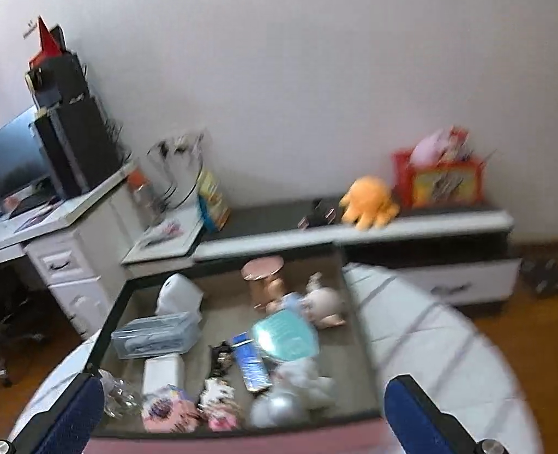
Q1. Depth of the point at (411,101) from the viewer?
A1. 121.0cm

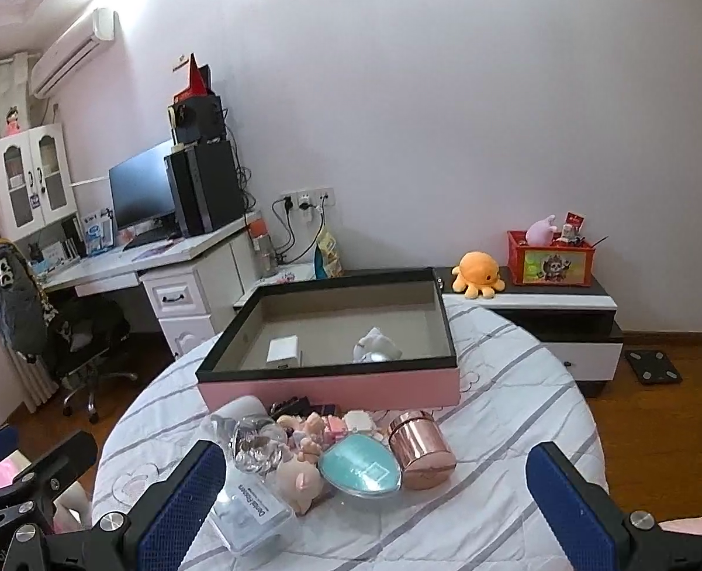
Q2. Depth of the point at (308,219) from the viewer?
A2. 159.5cm

